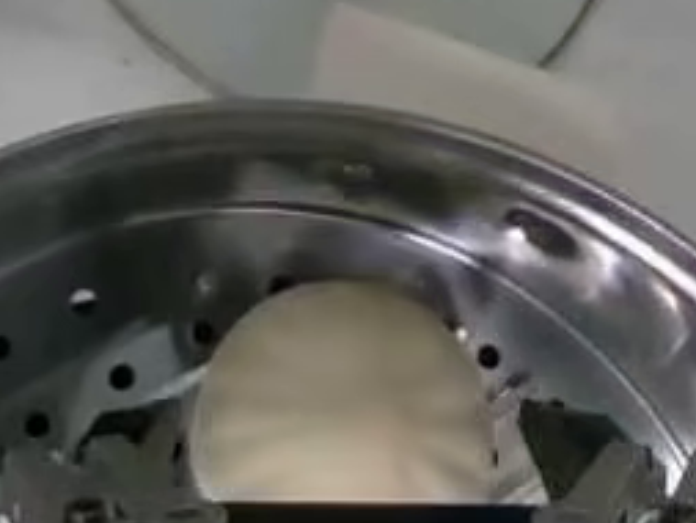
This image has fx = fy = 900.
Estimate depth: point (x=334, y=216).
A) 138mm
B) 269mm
B) 269mm
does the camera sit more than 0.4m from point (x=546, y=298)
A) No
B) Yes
A) No
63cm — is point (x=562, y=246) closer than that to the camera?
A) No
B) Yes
B) Yes
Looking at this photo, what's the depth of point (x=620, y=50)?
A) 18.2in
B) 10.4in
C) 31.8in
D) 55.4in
A) 18.2in
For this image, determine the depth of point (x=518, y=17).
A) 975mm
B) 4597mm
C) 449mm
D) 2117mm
C) 449mm
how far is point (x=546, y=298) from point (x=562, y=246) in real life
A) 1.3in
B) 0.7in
B) 0.7in
